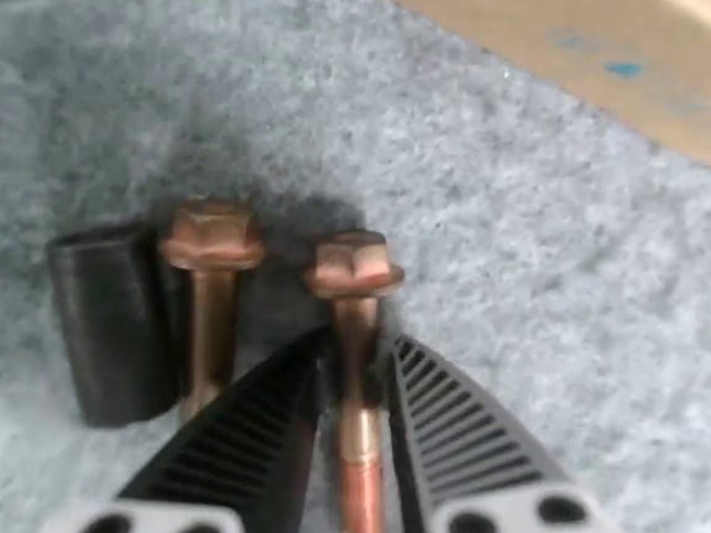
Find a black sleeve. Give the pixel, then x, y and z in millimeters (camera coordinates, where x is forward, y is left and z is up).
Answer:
(110, 324), at (93, 40, -10)

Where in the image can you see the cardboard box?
[589,52]

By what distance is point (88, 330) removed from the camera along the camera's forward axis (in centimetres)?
9.2

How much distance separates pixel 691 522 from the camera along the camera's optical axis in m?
0.125

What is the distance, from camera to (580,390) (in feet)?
0.373

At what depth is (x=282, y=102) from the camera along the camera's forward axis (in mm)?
95

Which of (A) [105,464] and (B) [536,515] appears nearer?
(B) [536,515]

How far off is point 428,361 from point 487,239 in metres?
0.025

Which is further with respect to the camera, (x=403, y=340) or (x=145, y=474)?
(x=403, y=340)

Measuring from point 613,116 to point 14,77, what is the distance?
0.102 metres

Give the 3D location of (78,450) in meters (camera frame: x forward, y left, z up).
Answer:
(0.106, 0.052, -0.034)

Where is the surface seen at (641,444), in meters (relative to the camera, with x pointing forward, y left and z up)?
(0.118, -0.061, -0.038)

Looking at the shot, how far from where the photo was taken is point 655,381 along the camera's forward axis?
0.378ft

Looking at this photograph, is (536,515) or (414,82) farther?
(414,82)

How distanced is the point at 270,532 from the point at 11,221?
0.066m

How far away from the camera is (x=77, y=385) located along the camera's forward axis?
96mm

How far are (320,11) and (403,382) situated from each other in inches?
2.56

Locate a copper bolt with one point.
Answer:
(353,270)

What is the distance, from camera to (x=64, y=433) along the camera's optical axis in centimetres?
10.5

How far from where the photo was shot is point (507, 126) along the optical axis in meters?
0.100
